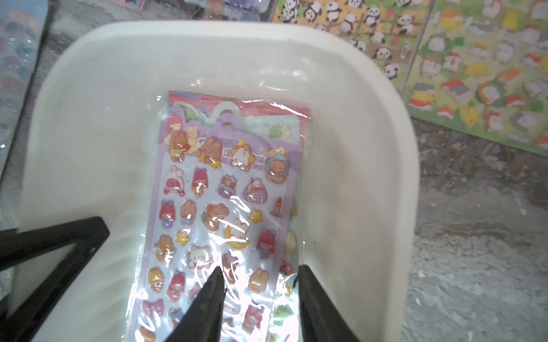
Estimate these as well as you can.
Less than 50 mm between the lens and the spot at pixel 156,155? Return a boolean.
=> False
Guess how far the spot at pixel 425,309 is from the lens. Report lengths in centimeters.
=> 12.6
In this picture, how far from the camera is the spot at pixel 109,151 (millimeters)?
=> 115
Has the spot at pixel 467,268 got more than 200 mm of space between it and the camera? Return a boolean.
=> False
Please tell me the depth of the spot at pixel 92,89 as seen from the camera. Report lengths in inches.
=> 3.9
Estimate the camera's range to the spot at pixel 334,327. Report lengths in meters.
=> 0.060
